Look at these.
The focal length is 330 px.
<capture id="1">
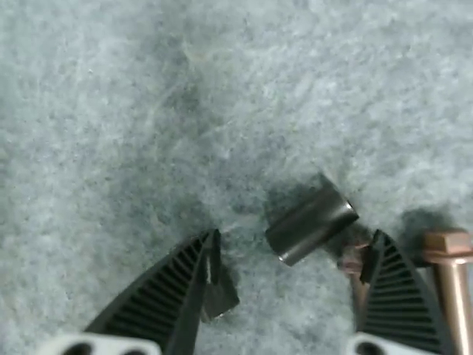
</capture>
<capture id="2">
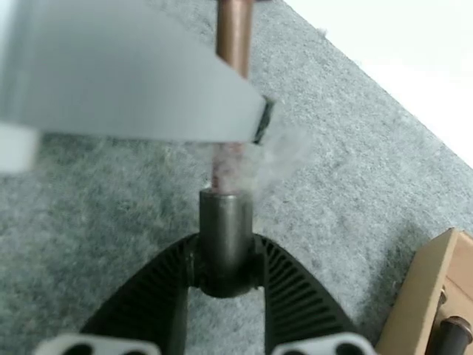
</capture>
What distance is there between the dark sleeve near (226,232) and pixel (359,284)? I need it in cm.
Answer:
15.4 cm
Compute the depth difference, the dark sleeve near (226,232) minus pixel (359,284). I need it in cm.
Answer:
-11.7 cm
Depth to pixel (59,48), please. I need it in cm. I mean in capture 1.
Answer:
18.2 cm
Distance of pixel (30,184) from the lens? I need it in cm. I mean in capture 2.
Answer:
17.8 cm
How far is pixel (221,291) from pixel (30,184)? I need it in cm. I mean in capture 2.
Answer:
12.8 cm
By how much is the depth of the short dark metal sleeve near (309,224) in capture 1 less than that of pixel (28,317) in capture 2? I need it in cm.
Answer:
2.1 cm
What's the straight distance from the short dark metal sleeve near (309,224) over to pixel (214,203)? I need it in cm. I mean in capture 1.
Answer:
4.5 cm
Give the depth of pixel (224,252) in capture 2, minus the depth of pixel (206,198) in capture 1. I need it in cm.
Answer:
-3.6 cm
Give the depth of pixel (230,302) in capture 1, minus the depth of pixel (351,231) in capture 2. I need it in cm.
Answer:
-12.2 cm
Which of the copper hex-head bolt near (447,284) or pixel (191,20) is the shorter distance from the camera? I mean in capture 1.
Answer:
The copper hex-head bolt near (447,284)
